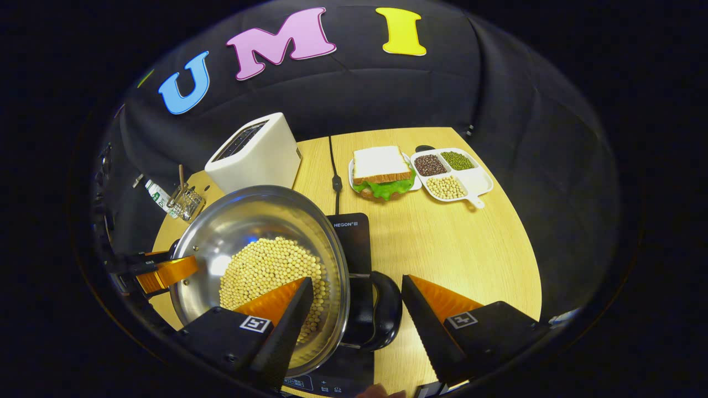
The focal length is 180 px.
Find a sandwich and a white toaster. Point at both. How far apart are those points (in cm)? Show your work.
Sandwich: pixel (382, 173), depth ≈ 30.0 cm
White toaster: pixel (256, 158), depth ≈ 26.1 cm
Gap in the image plane ≈ 21.4 cm
Depth gap = 30.0 − 26.1 = 3.9 cm
Total distance = √(gap in the image plane² + depth gap²) = √(21.4² + 3.9²) = 21.8 cm
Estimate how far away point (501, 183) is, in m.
0.596
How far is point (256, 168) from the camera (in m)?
0.266
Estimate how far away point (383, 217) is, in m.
0.300
